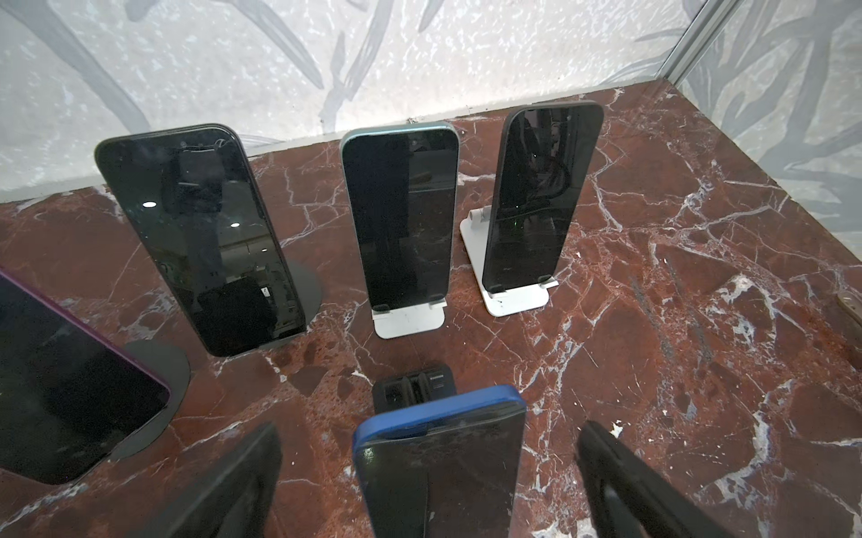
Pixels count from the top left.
Q: Quick one: lateral offset from the jaws to the black phone stand at (426, 385)? In centimetres, please. Use signs: + is right.
A: -0.2
Q: How deep is the black phone stand at (426, 385) relative to the fingertips, in the gripper's pointing direction? In centimetres, please.
A: 10.9
